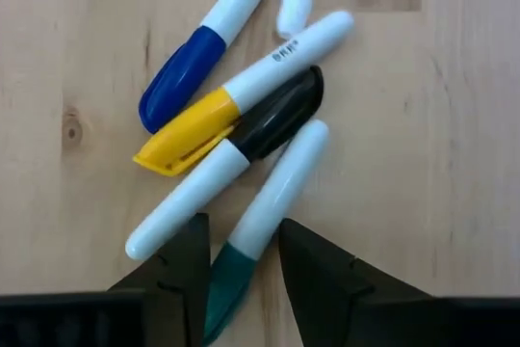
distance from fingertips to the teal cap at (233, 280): 2 centimetres.
